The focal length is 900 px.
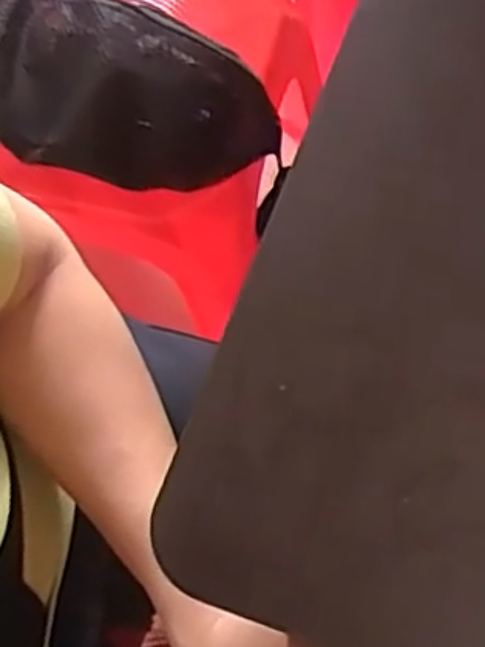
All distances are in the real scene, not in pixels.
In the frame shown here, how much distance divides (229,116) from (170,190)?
73mm

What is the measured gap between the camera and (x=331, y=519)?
1.139 feet

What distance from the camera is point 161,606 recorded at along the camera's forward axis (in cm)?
40.0

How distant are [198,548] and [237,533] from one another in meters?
0.016

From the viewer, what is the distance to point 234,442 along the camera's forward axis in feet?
1.177

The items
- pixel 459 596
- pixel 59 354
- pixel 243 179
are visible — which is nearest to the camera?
pixel 459 596

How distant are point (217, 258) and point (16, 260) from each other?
334 mm

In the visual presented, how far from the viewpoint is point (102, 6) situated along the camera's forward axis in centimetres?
68.2

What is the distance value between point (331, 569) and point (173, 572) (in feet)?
0.201

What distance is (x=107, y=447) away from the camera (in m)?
0.426

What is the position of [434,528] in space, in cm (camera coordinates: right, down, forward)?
(7.5, 8.0, 34.2)

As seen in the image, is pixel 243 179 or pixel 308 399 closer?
pixel 308 399

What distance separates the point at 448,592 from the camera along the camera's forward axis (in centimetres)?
33.3

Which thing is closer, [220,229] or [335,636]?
[335,636]

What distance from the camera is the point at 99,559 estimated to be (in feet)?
1.796

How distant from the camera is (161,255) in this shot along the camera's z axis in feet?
2.407

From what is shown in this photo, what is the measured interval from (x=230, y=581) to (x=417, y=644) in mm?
76

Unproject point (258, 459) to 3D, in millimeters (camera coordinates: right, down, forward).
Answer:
(7, 54, 356)

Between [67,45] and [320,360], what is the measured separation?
0.421 m

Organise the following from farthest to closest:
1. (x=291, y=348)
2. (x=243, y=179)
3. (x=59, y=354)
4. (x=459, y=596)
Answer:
(x=243, y=179) → (x=59, y=354) → (x=291, y=348) → (x=459, y=596)

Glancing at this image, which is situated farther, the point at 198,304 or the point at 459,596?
the point at 198,304

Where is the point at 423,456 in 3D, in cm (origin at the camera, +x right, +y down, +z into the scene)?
(7.3, 5.3, 35.2)

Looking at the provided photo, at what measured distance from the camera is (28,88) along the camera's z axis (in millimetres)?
690
